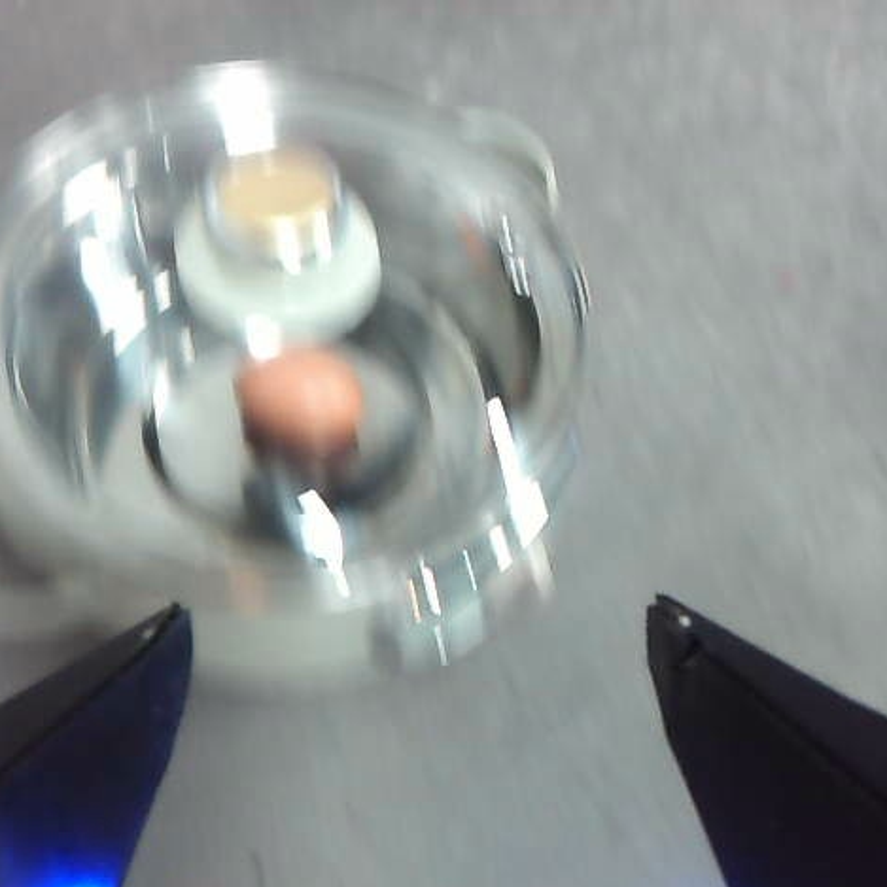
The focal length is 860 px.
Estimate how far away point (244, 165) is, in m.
0.290
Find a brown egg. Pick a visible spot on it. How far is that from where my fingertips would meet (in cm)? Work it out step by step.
Where the fingertips would meet: pixel (420, 628), depth ≈ 13.3 cm
Brown egg: pixel (299, 398), depth ≈ 39.1 cm
Ahead = object depth − fingertip depth = 39.1 − 13.3 = 25.8 cm
Right of the fingertips ≈ -5.5 cm
Down from the fingertips ≈ -5.3 cm
Total distance = √(ahead² + right² + down²) = √(25.8² + (-5.5)² + (-5.3)²) = 26.9 cm
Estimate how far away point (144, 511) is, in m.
0.401
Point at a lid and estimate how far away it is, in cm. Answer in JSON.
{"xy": [265, 307], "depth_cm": 28.9}
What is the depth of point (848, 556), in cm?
45.6
